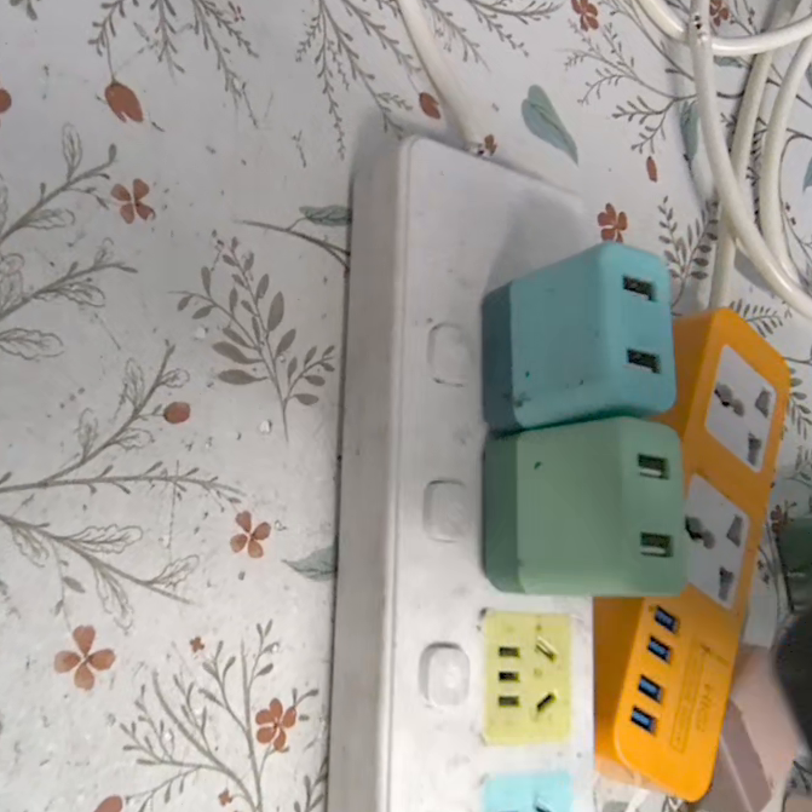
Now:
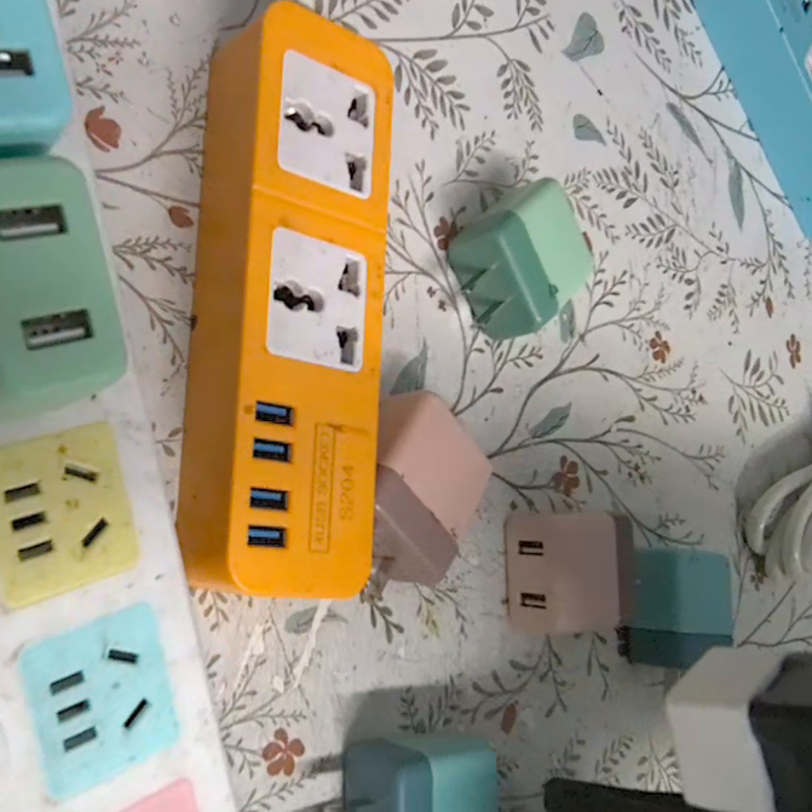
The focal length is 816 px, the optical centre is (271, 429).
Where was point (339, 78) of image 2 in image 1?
[754, 374]
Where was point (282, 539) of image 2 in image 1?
[653, 727]
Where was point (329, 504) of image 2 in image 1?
[691, 712]
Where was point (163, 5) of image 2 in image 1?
hidden
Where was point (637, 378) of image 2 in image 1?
out of view
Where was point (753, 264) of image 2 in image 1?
out of view
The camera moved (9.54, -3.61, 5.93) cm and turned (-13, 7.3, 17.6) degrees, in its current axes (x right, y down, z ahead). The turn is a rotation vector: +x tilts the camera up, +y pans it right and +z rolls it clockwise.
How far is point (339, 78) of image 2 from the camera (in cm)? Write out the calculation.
In image 1: (754, 374)
Lens distortion: small, but non-square pixels can throw off triangulation
Depth by eye: about 24.3 cm
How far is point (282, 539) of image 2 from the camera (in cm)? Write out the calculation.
In image 1: (653, 727)
Lens distortion: small, but non-square pixels can throw off triangulation
Depth by eye: about 22.3 cm
